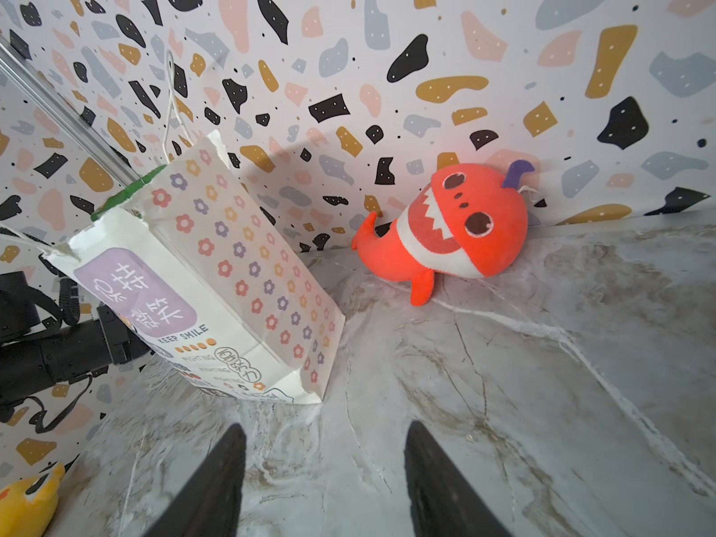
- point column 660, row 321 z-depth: 10.0 in
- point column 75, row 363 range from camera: 12.0 in
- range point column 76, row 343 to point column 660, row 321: 21.6 in
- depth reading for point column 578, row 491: 8.3 in
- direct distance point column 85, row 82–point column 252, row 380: 22.5 in
